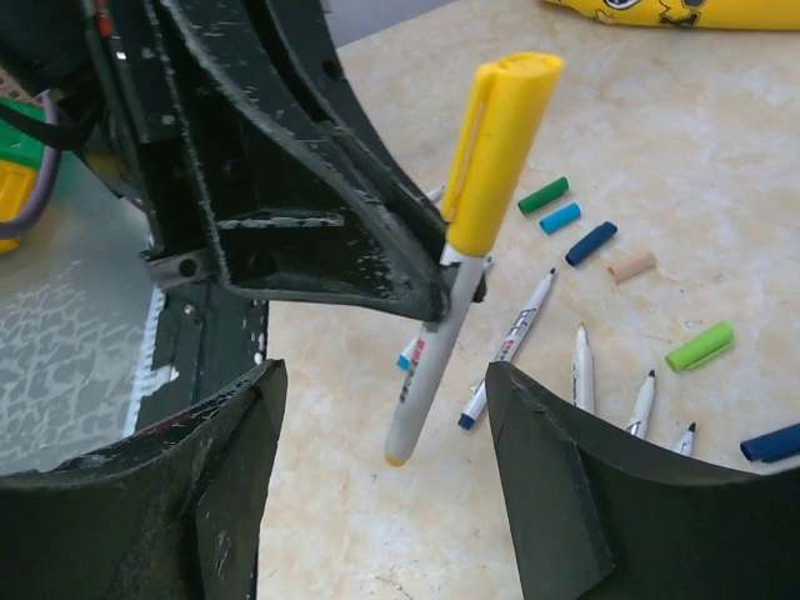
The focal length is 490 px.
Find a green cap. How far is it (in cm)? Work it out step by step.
Pixel: (715, 340)
Edge pixels: (671, 368), (733, 330)
Size in pixels = sqrt((733 - 671)^2 + (368 - 330)^2) = 73 px
Actual size ≈ 4.4 cm
Depth = focal length * actual size / size in pixels = 490 * 4.4 / 73 = 29.5 cm
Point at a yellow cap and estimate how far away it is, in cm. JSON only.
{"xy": [513, 88], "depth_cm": 8.5}
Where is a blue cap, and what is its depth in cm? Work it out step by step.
Pixel: (565, 215)
Edge pixels: (542, 229), (579, 208)
Size in pixels = sqrt((579 - 542)^2 + (229 - 208)^2) = 43 px
Actual size ≈ 3.2 cm
Depth = focal length * actual size / size in pixels = 490 * 3.2 / 43 = 36.5 cm
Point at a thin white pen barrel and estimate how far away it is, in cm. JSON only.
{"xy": [438, 340], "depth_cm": 12.9}
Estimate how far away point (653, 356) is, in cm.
30.9
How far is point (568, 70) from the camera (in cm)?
47.5
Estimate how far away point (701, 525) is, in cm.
5.0
